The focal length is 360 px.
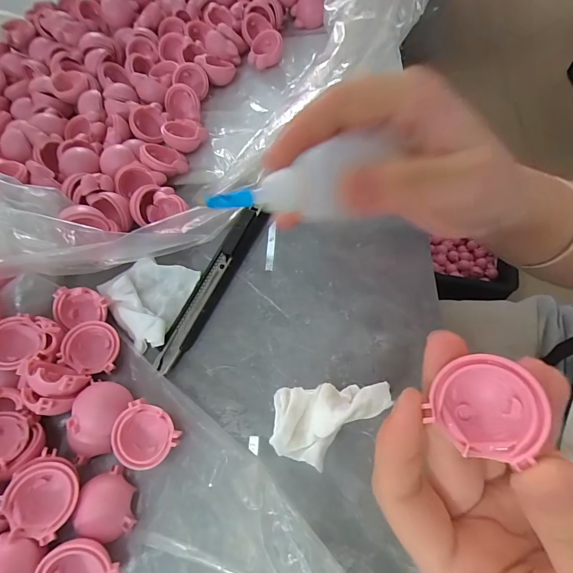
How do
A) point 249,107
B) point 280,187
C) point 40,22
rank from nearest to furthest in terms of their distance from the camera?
point 280,187 → point 249,107 → point 40,22

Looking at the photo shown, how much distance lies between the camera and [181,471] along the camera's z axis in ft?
0.587

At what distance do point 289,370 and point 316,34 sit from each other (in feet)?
1.069

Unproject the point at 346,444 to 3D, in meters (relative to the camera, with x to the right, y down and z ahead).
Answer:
(0.030, 0.079, 0.180)

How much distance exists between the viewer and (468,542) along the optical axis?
0.120 meters

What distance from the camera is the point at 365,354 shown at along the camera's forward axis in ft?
0.660

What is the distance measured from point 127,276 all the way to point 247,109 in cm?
17.3

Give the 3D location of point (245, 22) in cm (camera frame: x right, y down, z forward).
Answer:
(-3.6, -23.4, 32.3)

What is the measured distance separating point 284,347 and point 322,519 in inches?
3.34

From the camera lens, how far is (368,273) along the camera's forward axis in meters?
0.224

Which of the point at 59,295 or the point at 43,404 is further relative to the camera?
the point at 59,295

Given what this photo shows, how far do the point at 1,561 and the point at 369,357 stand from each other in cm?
18.6

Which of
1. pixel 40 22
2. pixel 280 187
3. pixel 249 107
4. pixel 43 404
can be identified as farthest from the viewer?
pixel 40 22

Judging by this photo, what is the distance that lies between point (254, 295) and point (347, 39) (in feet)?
0.716

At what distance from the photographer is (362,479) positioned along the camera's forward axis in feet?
0.566

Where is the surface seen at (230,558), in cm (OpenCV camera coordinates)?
(-2.4, 11.6, 15.4)

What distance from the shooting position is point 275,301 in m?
0.221

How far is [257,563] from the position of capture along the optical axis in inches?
5.90

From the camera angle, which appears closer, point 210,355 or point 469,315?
point 210,355

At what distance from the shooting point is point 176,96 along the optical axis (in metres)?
0.295

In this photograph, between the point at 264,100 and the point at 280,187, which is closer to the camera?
the point at 280,187

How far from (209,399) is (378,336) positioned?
0.100 meters

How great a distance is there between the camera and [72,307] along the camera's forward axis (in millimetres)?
217
